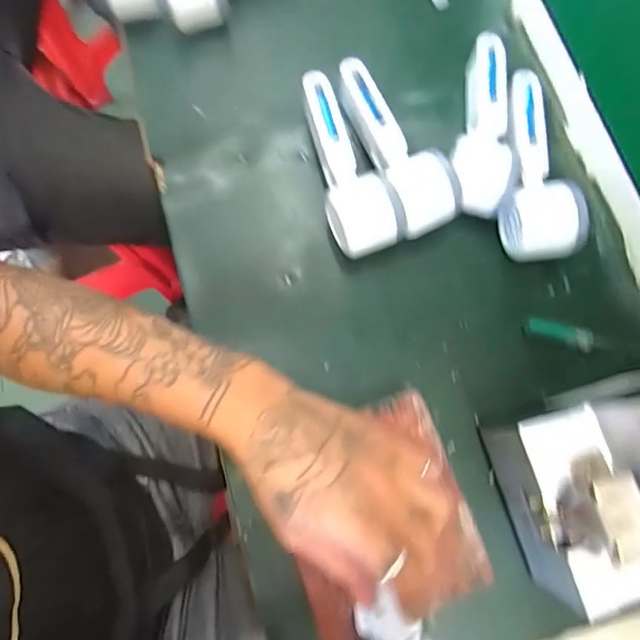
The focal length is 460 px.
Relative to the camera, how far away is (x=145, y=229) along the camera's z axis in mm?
538

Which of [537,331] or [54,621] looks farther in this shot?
[537,331]

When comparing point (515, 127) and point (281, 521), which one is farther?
point (515, 127)

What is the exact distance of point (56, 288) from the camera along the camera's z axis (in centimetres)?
32.1

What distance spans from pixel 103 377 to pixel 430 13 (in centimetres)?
50.5

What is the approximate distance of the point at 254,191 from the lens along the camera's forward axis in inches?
17.11

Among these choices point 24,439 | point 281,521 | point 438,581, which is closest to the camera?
point 281,521

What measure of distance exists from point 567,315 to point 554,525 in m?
0.196

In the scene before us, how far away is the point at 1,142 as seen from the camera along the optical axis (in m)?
0.490

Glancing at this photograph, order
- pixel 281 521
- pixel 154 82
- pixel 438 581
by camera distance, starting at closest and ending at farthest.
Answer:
1. pixel 281 521
2. pixel 438 581
3. pixel 154 82

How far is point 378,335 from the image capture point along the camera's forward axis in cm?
44.7

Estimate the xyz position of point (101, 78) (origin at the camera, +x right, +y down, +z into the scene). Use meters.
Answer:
(-0.608, -0.674, 1.273)

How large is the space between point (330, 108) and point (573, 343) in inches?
11.85

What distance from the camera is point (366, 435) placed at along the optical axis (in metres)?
0.286

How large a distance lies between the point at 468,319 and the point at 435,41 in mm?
317

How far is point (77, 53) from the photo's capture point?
1216 millimetres

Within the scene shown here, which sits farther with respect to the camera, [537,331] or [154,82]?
[154,82]

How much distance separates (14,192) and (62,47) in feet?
3.257

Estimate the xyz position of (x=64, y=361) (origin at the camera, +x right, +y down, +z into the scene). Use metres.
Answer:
(-0.169, 0.028, 0.302)

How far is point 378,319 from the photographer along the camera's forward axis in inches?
17.51

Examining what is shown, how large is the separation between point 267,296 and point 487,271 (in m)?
0.207

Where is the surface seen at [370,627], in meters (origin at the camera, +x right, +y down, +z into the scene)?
(0.032, 0.196, 0.292)

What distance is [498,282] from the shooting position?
428mm
